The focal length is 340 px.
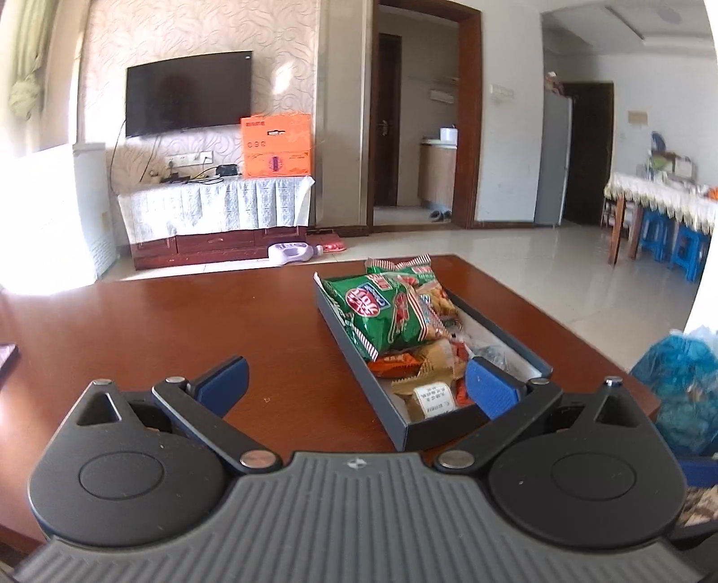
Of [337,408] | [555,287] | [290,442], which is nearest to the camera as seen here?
[290,442]

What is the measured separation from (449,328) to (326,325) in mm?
164

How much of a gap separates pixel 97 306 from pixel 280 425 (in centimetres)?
43.1

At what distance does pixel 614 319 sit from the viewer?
1.331 metres

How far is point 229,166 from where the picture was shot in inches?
81.98

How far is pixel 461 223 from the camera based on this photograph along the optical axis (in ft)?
9.519

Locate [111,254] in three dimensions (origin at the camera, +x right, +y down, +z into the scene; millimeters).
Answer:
(-1716, -186, 1855)

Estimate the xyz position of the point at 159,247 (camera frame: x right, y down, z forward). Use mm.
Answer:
(-1227, -207, 1806)

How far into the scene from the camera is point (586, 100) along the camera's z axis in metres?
3.245

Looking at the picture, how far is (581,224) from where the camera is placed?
3464 mm

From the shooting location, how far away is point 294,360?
36.9 centimetres

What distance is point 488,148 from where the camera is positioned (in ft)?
8.541

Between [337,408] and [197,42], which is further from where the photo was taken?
[197,42]

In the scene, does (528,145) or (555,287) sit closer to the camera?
(555,287)

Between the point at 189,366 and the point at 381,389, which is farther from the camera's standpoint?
the point at 189,366

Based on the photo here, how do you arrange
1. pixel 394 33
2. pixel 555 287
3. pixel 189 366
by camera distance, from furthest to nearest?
pixel 394 33 → pixel 555 287 → pixel 189 366

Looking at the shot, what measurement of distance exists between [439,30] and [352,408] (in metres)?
4.350

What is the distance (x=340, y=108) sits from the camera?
2.153 metres

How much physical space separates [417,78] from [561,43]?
238.4 cm

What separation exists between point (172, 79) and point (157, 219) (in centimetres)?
97.8

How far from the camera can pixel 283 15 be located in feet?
5.864

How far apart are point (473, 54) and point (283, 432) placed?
10.056 ft

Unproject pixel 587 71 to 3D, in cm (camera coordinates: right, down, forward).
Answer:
(316.7, -290.5, 311.5)
